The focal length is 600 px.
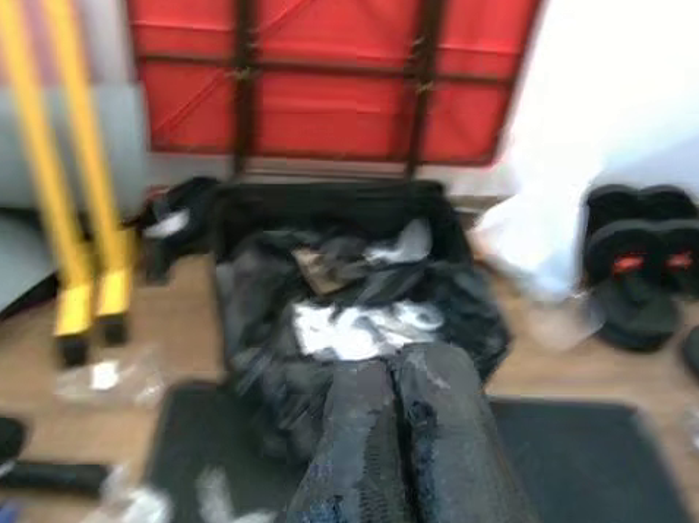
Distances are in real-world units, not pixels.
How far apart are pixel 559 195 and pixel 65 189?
1044 millimetres

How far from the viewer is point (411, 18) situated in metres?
1.251

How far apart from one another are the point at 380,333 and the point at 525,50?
0.727m

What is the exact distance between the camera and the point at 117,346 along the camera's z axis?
1.193 m

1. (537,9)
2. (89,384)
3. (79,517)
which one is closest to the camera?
(79,517)

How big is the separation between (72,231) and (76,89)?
0.279 metres

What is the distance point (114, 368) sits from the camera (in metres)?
1.101

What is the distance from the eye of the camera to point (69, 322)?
1155 mm

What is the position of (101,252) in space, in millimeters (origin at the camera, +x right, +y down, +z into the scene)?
(-515, -18, 1251)

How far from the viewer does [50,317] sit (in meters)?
1.237

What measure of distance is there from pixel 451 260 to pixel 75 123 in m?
0.726

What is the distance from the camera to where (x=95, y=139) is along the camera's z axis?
43.43 inches

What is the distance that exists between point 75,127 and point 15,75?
0.132 meters

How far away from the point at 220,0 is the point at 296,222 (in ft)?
1.542

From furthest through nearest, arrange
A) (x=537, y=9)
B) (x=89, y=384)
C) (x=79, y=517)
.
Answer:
(x=537, y=9), (x=89, y=384), (x=79, y=517)

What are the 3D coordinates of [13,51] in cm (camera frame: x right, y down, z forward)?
(-52.4, -32.7, 94.9)

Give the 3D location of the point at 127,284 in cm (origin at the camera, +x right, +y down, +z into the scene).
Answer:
(-46.9, 5.0, 127.4)

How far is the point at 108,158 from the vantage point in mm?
1171

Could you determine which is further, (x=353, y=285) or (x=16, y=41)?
(x=353, y=285)

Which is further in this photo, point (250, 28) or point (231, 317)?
point (250, 28)

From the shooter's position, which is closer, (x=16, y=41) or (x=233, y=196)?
(x=16, y=41)

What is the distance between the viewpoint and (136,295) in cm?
131.5

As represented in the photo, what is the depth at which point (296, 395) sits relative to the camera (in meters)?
0.933
